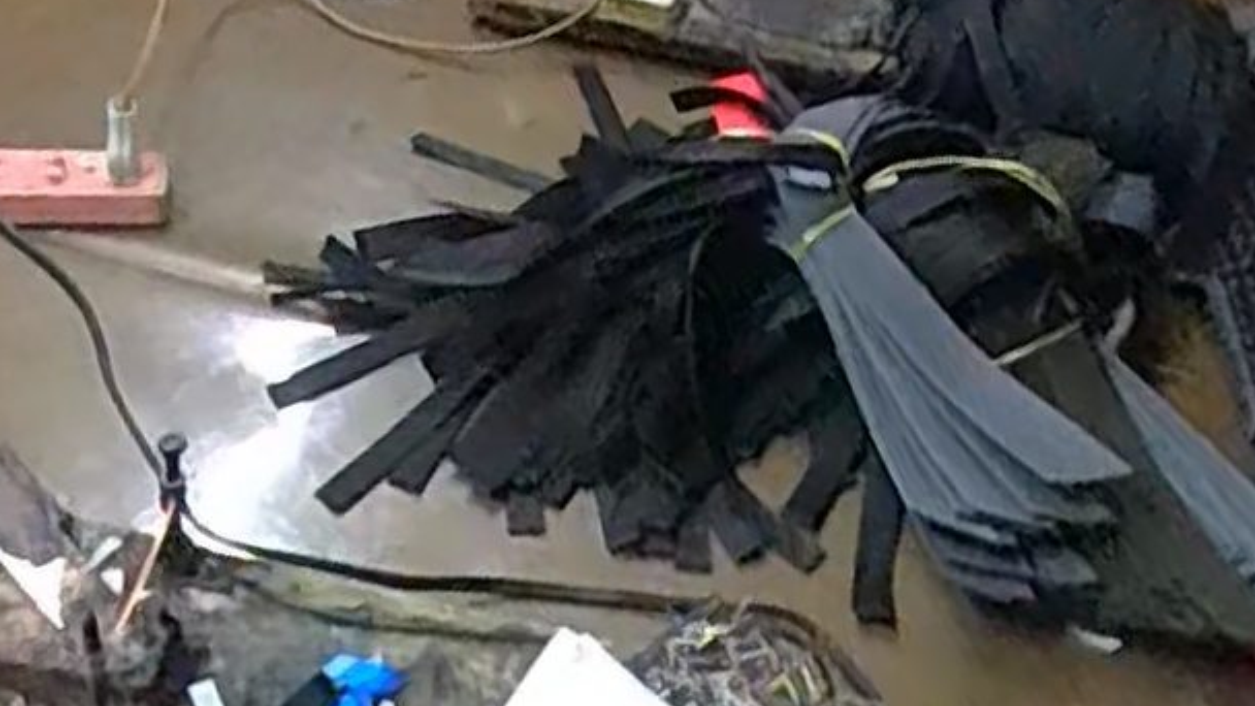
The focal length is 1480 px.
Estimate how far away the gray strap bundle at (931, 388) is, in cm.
64.7
